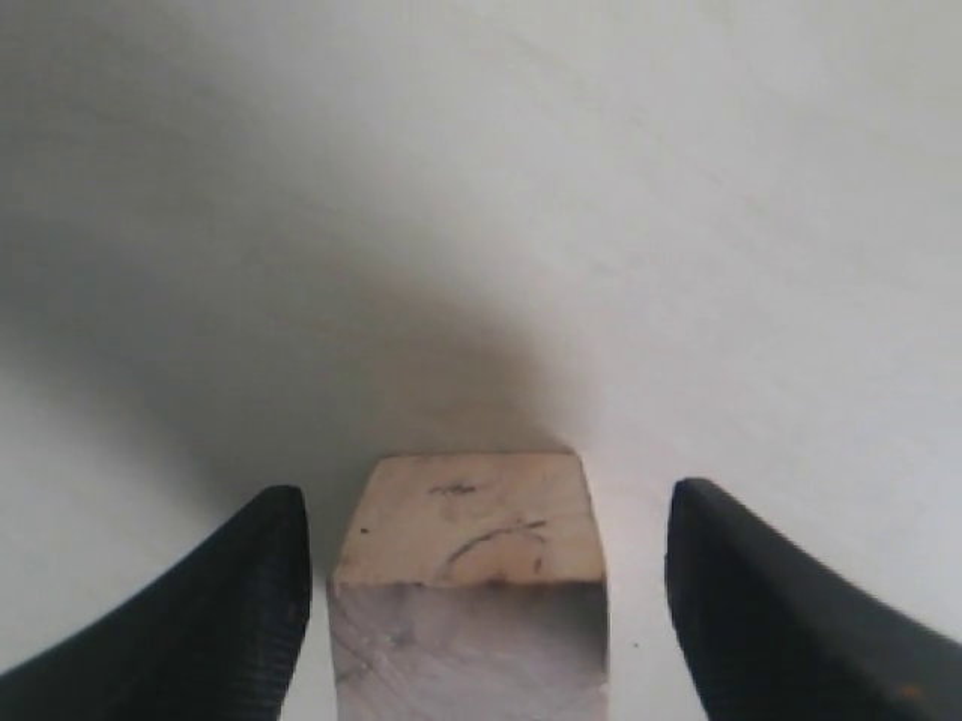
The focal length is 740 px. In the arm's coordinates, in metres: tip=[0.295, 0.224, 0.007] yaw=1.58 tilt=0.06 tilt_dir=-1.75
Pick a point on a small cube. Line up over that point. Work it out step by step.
Small cube: pixel (469, 564)
Going straight down, the gripper lands at: (487, 540)
Error right in the image ≈ -0.002 m
Error up in the image ≈ 0.005 m (measured in the arm's xy plane; from this camera angle, the point appears below the landing spot)
Image right, in the arm's axes = (cos(yaw), sin(yaw)) = (cos(1.58), sin(1.58)) = (-0.009, 1.000)
Image up, in the arm's axes = (-sin(yaw), cos(yaw)) = (-1.000, -0.009)
Move = error right × image right + error up × image up = -0.002 × (-0.009, 1.000) + 0.005 × (-1.000, -0.009) = (-0.005, -0.002) m
Target = tip + move = (0.295, 0.224) + (-0.005, -0.002) = (0.290, 0.222) m
Length of the move = √((-0.005)² + (-0.002)²) = 0.005 m
Lined up before the move (within 0.02 m)? 0.005 < 0.02, so yes
